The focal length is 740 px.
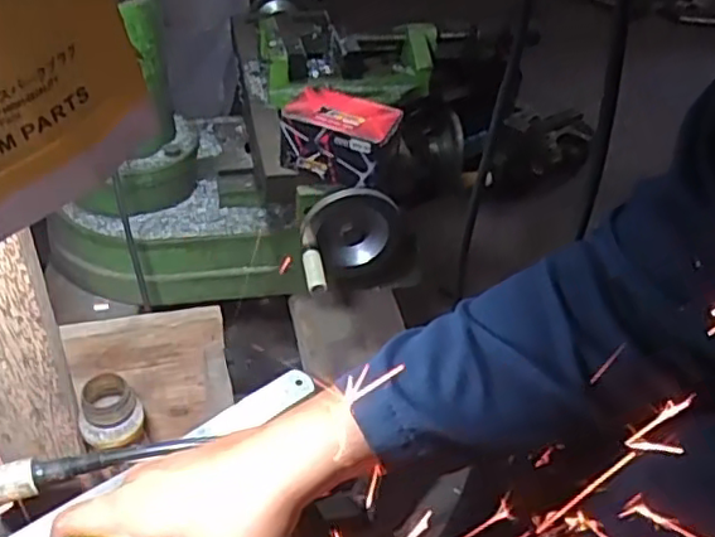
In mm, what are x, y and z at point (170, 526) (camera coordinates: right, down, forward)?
(-92, 127, 353)

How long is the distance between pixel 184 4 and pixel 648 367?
3.309 ft

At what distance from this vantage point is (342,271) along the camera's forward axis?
0.757 metres

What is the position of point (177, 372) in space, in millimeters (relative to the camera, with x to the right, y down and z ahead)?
(-151, 87, 603)

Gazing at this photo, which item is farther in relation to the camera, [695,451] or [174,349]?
[174,349]

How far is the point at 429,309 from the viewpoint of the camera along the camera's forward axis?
1.320 m

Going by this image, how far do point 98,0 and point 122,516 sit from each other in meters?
0.276

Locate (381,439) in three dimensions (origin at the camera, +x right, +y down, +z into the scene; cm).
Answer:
(1.1, 8.7, 37.8)

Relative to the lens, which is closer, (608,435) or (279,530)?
(279,530)

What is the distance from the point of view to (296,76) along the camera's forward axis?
829 mm

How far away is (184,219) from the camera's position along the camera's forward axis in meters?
0.834

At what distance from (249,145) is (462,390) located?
582 millimetres

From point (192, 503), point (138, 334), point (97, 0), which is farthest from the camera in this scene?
point (138, 334)

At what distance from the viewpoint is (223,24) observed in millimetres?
1279

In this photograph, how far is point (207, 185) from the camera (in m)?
0.872

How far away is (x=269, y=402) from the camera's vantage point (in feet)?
1.821

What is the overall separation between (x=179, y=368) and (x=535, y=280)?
0.309 meters

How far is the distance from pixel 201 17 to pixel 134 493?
1.028m

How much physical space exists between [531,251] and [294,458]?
136.1 centimetres

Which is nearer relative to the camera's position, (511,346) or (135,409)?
(511,346)

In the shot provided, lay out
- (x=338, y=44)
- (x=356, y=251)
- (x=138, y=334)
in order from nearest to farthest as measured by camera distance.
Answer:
(x=138, y=334) → (x=356, y=251) → (x=338, y=44)

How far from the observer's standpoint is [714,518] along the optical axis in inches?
17.57

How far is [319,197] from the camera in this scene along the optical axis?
0.728 metres
